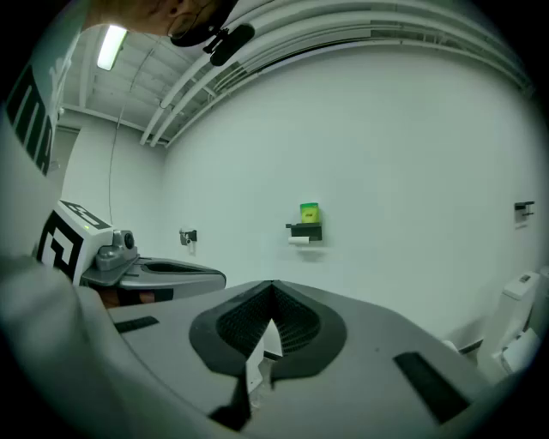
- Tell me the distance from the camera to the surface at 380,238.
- I'd say 516 mm.
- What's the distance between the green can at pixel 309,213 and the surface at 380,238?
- Close to 374 mm.
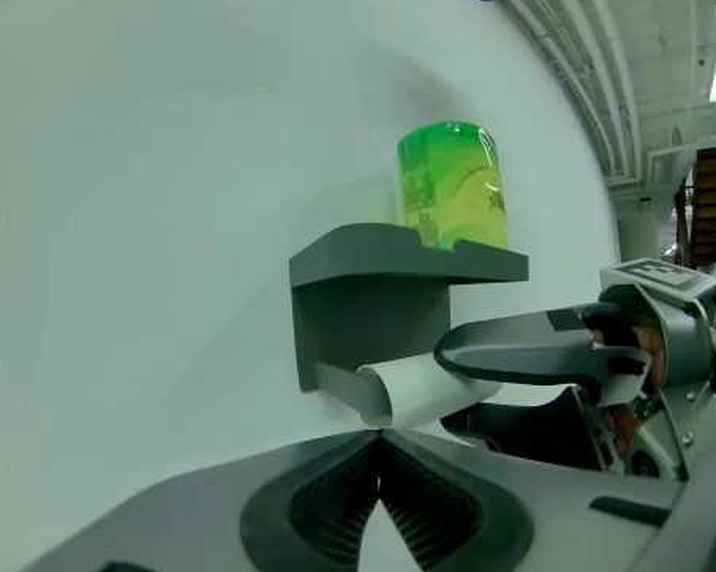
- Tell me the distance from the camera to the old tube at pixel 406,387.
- I'd say 105 mm.
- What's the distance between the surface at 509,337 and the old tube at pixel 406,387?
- Close to 56 mm.
